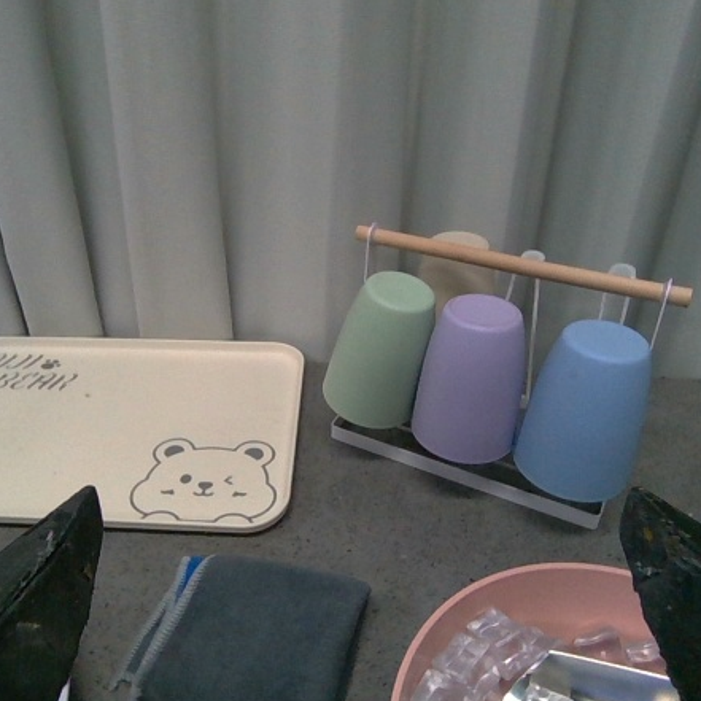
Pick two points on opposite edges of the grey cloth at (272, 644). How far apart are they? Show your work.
True size: about 13.4 cm
Endpoints: (137, 644), (353, 644)
Size in pixels = 353 - 137 = 216 px
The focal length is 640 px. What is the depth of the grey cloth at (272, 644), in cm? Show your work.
Depth = focal length * true size / size in pixels = 640 * 13.4 / 216 = 39.7 cm
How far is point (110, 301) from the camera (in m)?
0.705
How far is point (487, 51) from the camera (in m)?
0.533
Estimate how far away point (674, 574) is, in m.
0.087
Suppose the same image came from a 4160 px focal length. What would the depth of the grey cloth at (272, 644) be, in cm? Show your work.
Depth = focal length * true size / size in pixels = 4160 * 13.4 / 216 = 258.1 cm
